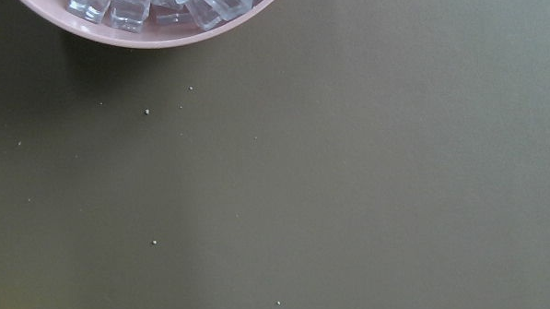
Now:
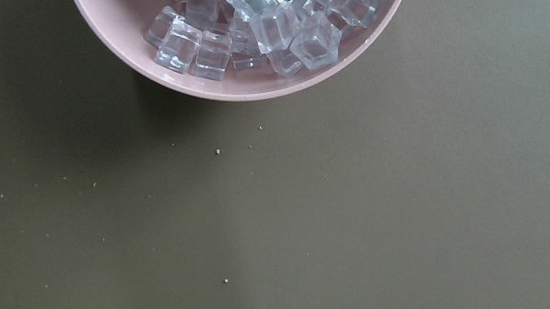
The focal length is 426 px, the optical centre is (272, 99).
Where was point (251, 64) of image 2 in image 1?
[176, 19]
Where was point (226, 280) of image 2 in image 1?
[154, 242]
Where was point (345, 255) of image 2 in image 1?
[275, 217]
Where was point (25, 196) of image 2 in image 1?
out of view
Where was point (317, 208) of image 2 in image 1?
[248, 170]
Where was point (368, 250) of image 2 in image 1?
[299, 212]
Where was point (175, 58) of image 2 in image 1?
[91, 8]
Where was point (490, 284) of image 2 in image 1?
[418, 246]
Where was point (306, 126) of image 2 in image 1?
[238, 87]
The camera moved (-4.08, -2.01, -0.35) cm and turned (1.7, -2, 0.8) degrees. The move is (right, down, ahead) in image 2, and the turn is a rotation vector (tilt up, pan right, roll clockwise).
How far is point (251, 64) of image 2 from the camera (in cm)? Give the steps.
Match in image 1: (176, 19)
Lens distortion: small
Corrected for the turn = (176, 19) rotated by (-1.7, 2, -0.8) degrees = (191, 34)
Shift in x = 191 - 251 = -60 px
Pixels from centre = 191 - 272 = -81 px
Depth = (focal length * move right - pixels from centre * move ahead) / shift = (426 * (-4.08) - (-81) * (-0.35)) / (-60) = (-1738.08 - 28.35) / (-60) = -1766.43 / (-60) = 29.4 cm
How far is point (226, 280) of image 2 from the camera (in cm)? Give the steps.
Match in image 1: (154, 242)
Lens distortion: small
Corrected for the turn = (154, 242) rotated by (-1.7, 2, -0.8) degrees = (171, 256)
Shift in x = 171 - 226 = -55 px
Pixels from centre = 171 - 272 = -101 px
Depth = (focal length * move right - pixels from centre * move ahead) / shift = (426 * (-4.08) - (-101) * (-0.35)) / (-55) = (-1738.08 - 35.35) / (-55) = -1773.43 / (-55) = 32.2 cm
